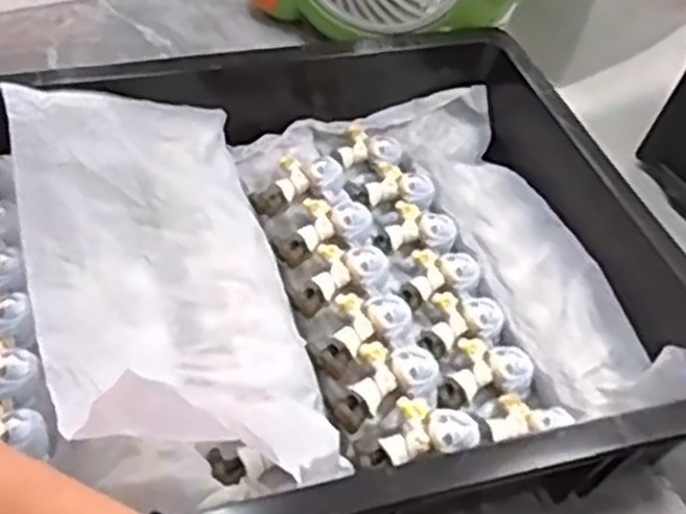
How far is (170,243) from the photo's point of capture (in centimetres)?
47.8

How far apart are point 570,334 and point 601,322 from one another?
2.2 cm

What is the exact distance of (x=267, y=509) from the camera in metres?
0.37

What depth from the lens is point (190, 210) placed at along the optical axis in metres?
0.49

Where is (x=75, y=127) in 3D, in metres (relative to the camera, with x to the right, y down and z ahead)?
(-0.161, -0.077, 0.470)

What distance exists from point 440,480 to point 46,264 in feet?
0.76

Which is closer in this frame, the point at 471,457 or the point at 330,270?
the point at 471,457

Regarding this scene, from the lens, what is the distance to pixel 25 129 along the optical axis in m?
0.46

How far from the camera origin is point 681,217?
0.65 metres

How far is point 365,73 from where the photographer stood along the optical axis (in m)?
0.64

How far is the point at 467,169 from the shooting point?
0.59m

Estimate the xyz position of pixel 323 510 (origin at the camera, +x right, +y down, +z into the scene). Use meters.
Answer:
(-0.011, 0.108, 0.376)

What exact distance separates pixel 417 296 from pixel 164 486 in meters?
0.21

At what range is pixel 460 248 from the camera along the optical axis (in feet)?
1.83

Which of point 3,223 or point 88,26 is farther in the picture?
point 88,26

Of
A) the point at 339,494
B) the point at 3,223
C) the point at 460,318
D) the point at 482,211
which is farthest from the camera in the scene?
the point at 482,211

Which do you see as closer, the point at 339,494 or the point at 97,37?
the point at 339,494

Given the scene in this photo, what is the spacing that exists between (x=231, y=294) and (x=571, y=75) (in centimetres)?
40.0

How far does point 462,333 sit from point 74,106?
0.27m

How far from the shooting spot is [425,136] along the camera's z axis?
0.61m

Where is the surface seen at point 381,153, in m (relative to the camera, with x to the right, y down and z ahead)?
(0.026, -0.076, 0.597)

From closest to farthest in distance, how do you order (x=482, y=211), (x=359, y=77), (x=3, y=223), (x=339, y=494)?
1. (x=339, y=494)
2. (x=3, y=223)
3. (x=482, y=211)
4. (x=359, y=77)

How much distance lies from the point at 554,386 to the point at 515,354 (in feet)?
0.09
